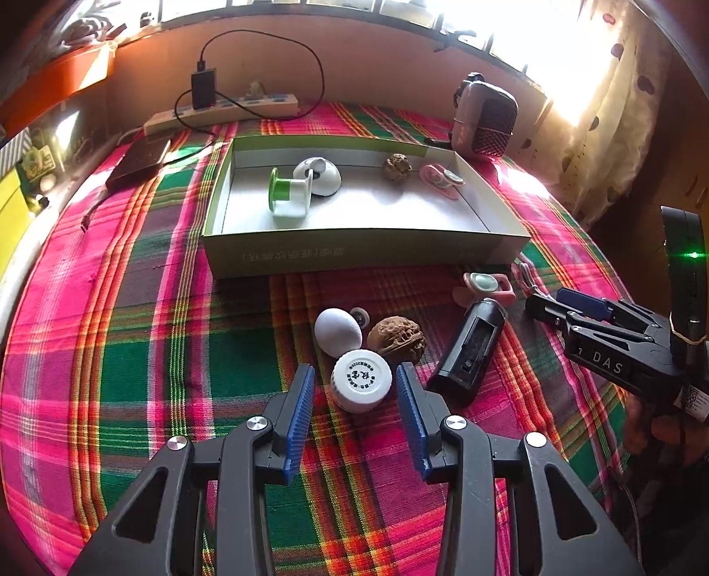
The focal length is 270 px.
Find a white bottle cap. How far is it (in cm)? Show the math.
Pixel: (360, 380)
Opposite edges: (338, 359), (380, 401)
Apparent size = sqrt((380 - 338)^2 + (401 - 359)^2) = 59 px
Actual size ≈ 2.6 cm
Distance from the camera = focal length * actual size / apparent size = 270 * 2.6 / 59 = 11.9 cm
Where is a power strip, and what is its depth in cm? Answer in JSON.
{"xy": [279, 104], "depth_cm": 32.6}
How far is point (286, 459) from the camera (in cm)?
6.7
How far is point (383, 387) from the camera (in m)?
0.12
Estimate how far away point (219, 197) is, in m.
0.17
